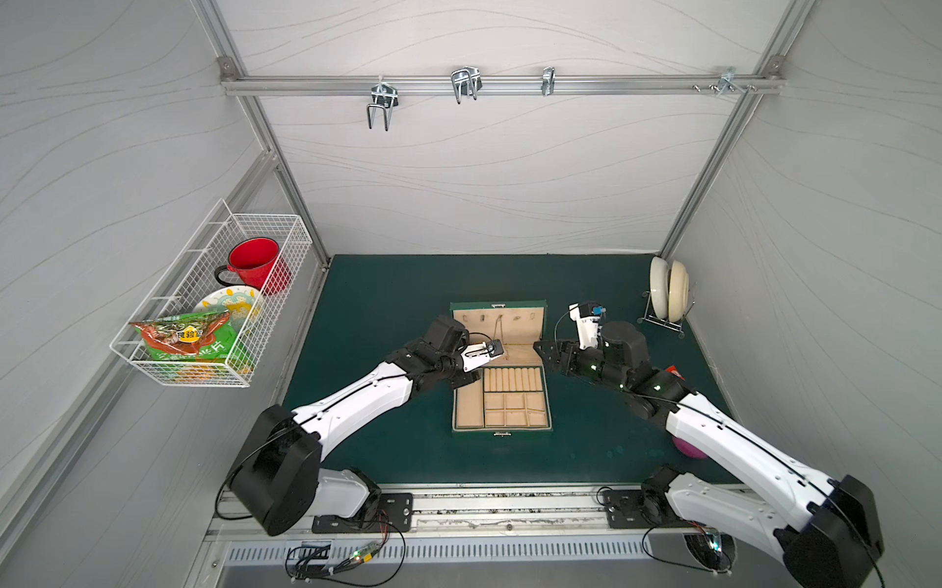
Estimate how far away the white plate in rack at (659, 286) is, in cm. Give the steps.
Opposite edges: (659, 256), (659, 317)
Physical size: about 17.4 cm
Apparent size = 317 - 256 = 61 px
Focal length: about 360 px
Depth = focal length * physical size / apparent size = 360 * 17.4 / 61 = 102.7 cm
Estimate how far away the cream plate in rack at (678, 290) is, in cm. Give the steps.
Opposite edges: (678, 260), (678, 320)
Physical size: about 16.3 cm
Apparent size = 320 - 260 = 60 px
Depth = focal length * physical size / apparent size = 360 * 16.3 / 60 = 97.8 cm
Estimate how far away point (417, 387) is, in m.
0.612
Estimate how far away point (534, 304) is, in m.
0.841
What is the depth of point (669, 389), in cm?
56.6
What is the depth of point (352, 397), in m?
0.508
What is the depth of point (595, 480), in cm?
79.9
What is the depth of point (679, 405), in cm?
53.7
